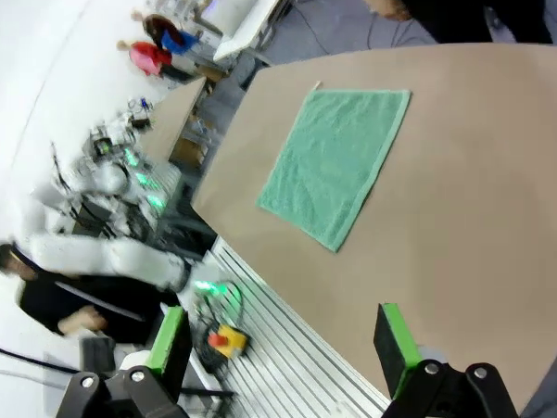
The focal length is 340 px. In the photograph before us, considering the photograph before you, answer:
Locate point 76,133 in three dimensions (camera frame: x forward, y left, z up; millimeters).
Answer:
(4615, 3215, 1242)

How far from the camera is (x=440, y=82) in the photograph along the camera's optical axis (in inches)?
21.12

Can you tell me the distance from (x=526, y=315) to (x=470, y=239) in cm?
13.5

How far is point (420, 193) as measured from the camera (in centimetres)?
50.4

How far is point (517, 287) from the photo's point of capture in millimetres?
336

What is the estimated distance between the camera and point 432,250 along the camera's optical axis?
17.88 inches

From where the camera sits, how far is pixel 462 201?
44.0cm

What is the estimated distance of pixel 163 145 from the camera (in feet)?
7.02

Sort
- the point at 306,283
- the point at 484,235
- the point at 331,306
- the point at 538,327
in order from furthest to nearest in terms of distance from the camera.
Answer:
1. the point at 306,283
2. the point at 331,306
3. the point at 484,235
4. the point at 538,327

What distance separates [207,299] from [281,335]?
0.36 m

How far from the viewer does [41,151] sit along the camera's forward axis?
4333 mm

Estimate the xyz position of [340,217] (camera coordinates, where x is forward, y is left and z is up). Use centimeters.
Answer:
(62.0, -11.6, -1.5)

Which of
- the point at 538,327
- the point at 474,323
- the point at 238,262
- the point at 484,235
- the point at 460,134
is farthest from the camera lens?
the point at 238,262

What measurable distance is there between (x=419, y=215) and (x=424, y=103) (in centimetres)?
21.7

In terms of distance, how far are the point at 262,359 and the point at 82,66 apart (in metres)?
5.41

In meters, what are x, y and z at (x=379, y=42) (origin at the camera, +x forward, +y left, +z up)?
(2.111, -0.715, 1.183)

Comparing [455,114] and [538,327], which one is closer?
[538,327]

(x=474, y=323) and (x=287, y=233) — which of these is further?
(x=287, y=233)

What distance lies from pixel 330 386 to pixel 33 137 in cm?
552.3

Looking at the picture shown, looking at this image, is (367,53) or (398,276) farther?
(367,53)

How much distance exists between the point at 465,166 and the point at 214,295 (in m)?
0.90

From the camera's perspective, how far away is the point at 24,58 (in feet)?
12.41

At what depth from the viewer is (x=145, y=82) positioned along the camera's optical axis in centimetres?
508.1
